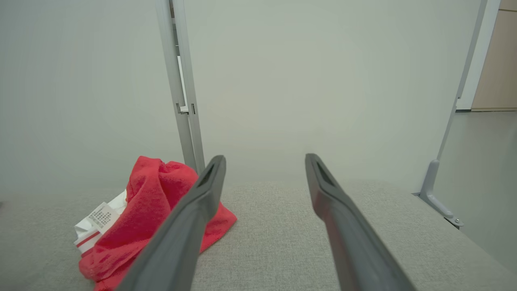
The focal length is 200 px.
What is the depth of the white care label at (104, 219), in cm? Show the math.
True size ≈ 2.8 cm
Endpoints: (95, 208), (111, 226)
Apparent size = √((111 - 95)² + (226 - 208)²) = 24 px
Depth = focal length · true size / apparent size = 200 · 2.8 / 24 = 23.3 cm
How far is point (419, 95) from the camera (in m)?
0.70
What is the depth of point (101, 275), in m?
0.20
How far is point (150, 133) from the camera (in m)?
0.70
